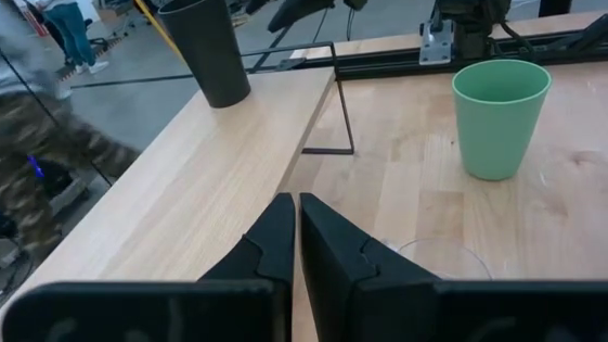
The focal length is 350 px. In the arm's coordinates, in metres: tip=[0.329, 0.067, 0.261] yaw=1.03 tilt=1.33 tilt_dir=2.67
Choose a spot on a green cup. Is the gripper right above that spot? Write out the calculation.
Green cup: at (501, 87)
Going straight down, the gripper lands: below the picture
Offset right in the picture ≈ 0.224 m
Offset up in the picture ≈ 0.286 m
Picture right, in the arm's axes = (cos(yaw), sin(yaw)) = (cos(1.03), sin(1.03)) = (0.515, 0.857)
Picture up, in the arm's axes = (-sin(yaw), cos(yaw)) = (-0.857, 0.515)
Move = offset right × picture right + offset up × picture up = 0.224 × (0.515, 0.857) + 0.286 × (-0.857, 0.515) = (-0.130, 0.339) m
Target = tip + move = (0.329, 0.067) + (-0.130, 0.339) = (0.199, 0.406) m
Length of the move = √((-0.130)² + 0.339²) = 0.363 m
Lined up (within 0.02 m)? 0.363 ≥ 0.02, so no
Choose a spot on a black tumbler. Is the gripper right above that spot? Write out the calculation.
Black tumbler: at (194, 15)
Going straight down, the gripper lands: below the picture
Offset right in the picture ≈ -0.085 m
Offset up in the picture ≈ 0.309 m
Picture right, in the arm's axes = (cos(yaw), sin(yaw)) = (cos(1.03), sin(1.03)) = (0.515, 0.857)
Picture up, in the arm's axes = (-sin(yaw), cos(yaw)) = (-0.857, 0.515)
Move = offset right × picture right + offset up × picture up = -0.085 × (0.515, 0.857) + 0.309 × (-0.857, 0.515) = (-0.309, 0.086) m
Target = tip + move = (0.329, 0.067) + (-0.309, 0.086) = (0.020, 0.153) m
Length of the move = √((-0.309)² + 0.086²) = 0.321 m
Lined up (within 0.02 m)? 0.321 ≥ 0.02, so no
